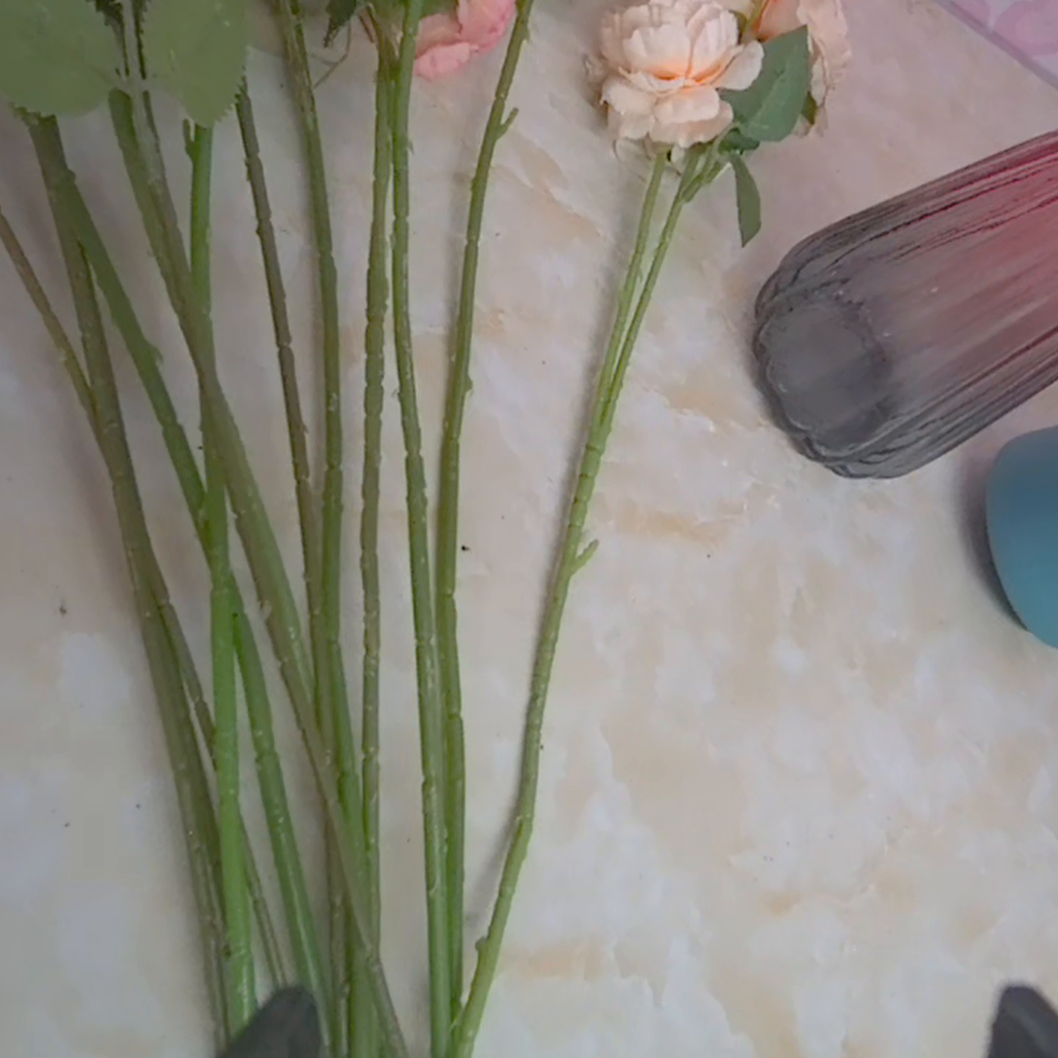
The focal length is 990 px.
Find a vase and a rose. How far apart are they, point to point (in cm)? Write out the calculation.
Vase: at (974, 284), depth ~ 34.1 cm
Rose: at (679, 56), depth ~ 38.4 cm
Gap in the image plane ~ 13.5 cm
Depth gap = 38.4 - 34.1 = 4.3 cm
Distance = sqrt(gap in the image plane**2 + depth gap**2) = sqrt(13.5**2 + 4.3**2) = 14.2 cm
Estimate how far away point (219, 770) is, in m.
0.250
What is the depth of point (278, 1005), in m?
0.090
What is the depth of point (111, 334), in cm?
28.3
